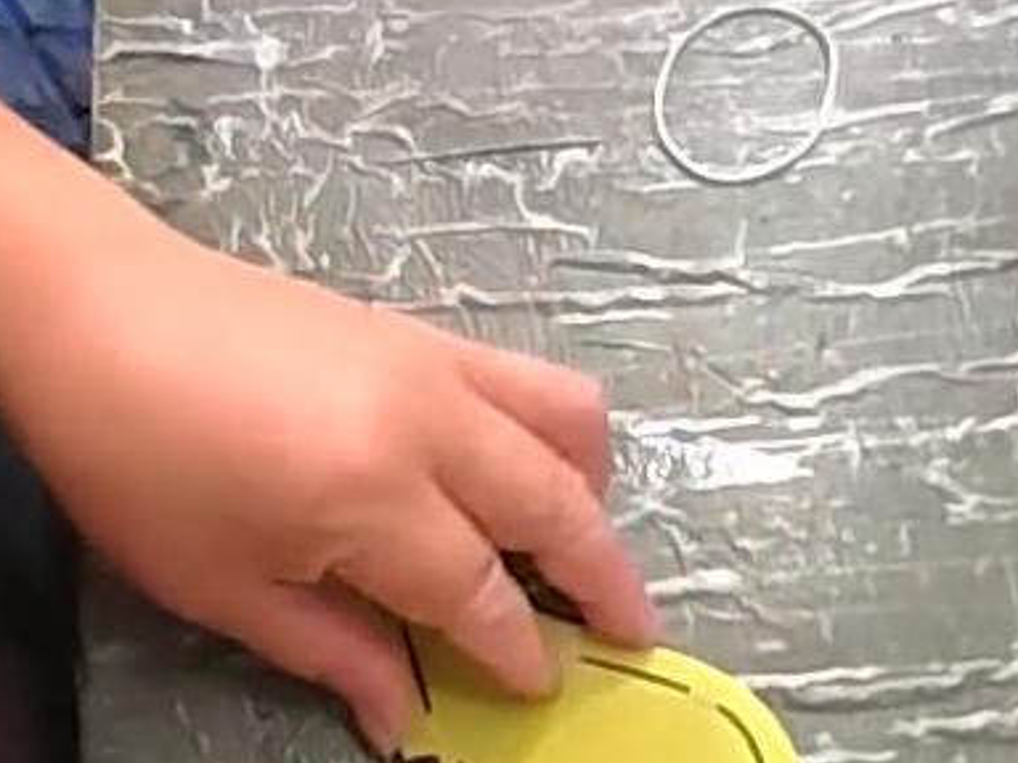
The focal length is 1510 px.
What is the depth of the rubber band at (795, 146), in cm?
41.9
